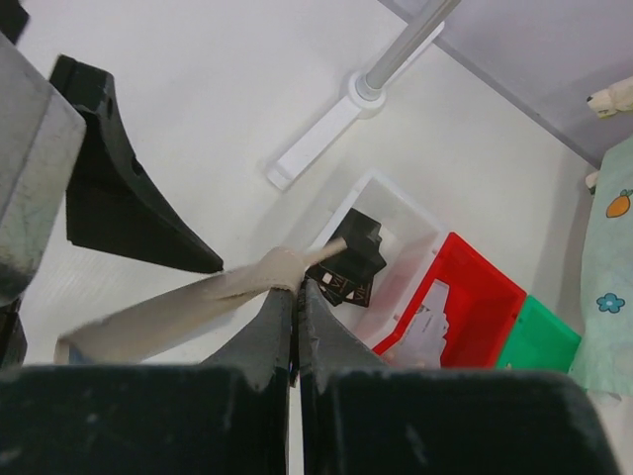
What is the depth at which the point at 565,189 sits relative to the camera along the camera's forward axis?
26.40 inches

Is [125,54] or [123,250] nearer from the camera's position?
[123,250]

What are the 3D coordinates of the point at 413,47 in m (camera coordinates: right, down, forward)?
(0.104, -0.203, 0.462)

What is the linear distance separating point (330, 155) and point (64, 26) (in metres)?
0.346

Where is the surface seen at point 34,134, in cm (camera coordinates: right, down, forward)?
(-5.2, -1.9, 7.7)

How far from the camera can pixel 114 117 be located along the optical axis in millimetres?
150

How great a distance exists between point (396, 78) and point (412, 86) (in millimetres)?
31

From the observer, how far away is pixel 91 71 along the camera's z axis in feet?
0.449

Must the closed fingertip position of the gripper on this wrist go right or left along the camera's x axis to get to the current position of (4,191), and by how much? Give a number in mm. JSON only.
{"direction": "left", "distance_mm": 46}

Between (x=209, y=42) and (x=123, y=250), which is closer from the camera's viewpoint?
(x=123, y=250)

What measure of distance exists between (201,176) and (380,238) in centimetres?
23.1

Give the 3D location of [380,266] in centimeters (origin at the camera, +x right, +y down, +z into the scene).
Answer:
(7.8, 3.6, 52.8)

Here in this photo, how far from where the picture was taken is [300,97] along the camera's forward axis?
1.823 ft

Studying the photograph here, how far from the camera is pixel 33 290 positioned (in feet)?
1.358

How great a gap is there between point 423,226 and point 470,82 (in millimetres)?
291

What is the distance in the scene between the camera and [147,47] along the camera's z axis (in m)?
0.505

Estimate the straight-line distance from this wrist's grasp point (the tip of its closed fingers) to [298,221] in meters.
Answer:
0.372

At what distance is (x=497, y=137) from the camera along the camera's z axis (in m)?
0.650

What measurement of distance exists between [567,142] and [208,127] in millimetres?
581

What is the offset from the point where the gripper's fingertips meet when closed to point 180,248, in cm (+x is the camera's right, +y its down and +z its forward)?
(-5.9, -1.2, 5.8)

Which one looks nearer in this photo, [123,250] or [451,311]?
[123,250]

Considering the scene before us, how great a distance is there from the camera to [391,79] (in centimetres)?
59.6

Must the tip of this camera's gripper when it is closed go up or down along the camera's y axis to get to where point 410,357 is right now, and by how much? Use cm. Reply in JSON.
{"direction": "down", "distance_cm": 12.6}

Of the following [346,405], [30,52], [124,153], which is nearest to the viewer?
[346,405]

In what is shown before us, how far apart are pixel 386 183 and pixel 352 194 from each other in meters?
0.044

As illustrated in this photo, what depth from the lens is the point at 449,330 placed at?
0.548 metres

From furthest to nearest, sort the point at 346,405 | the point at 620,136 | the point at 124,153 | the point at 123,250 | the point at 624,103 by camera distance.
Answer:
the point at 620,136
the point at 624,103
the point at 123,250
the point at 124,153
the point at 346,405
